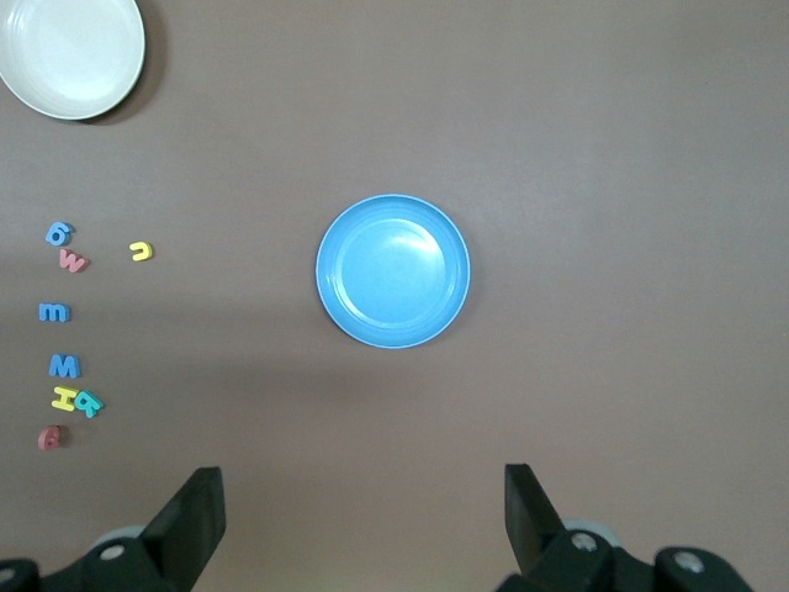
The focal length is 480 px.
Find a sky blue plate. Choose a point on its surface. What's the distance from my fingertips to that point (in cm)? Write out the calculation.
Where the fingertips would meet: at (365, 471), depth ≈ 16.4 cm
Sky blue plate: at (395, 270), depth ≈ 62.9 cm
Ahead = object depth - fingertip depth = 62.9 - 16.4 = 46.5 cm
Right of the fingertips ≈ 0.8 cm
Down from the fingertips ≈ -9.6 cm
Total distance = sqrt(ahead^2 + right^2 + down^2) = sqrt(46.5^2 + 0.8^2 + (-9.6)^2) = 47.5 cm
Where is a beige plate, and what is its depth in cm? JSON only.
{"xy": [70, 51], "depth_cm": 61.6}
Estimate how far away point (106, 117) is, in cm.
62.4
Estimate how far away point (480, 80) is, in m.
0.60
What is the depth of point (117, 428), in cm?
67.1
